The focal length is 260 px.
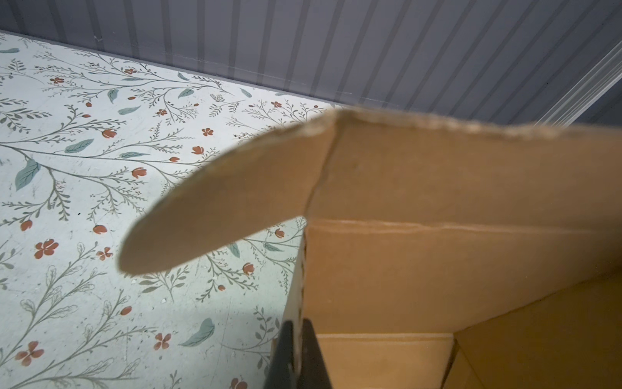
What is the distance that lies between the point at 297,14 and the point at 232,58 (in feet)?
0.454

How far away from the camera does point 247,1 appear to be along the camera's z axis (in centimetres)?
41.3

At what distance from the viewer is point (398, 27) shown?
0.474 meters

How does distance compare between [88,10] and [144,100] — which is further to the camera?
[88,10]

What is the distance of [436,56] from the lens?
0.522 metres

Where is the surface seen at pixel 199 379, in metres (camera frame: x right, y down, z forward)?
(-0.084, 0.129, 0.192)

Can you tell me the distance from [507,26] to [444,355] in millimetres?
567

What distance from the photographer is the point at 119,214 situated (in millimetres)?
247

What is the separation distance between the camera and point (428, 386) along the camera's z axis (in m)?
0.212

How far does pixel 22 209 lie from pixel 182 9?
35.8cm

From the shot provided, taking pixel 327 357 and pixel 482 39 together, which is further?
pixel 482 39

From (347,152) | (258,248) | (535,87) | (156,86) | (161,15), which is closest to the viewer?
(347,152)

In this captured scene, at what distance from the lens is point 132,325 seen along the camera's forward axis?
198 millimetres

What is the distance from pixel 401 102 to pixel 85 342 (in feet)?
2.043

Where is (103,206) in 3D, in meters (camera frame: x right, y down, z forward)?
(-0.208, 0.011, 0.247)

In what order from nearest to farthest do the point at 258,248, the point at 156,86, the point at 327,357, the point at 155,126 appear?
the point at 327,357 < the point at 258,248 < the point at 155,126 < the point at 156,86

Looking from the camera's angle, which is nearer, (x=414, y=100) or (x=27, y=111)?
(x=27, y=111)

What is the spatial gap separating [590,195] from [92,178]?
14.11 inches

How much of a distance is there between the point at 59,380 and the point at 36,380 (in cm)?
1.3

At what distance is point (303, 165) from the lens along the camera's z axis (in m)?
0.053

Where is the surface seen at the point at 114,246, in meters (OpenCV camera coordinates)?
(-0.180, 0.044, 0.227)

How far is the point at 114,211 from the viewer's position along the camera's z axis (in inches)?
9.73

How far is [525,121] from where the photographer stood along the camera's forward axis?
0.673 meters
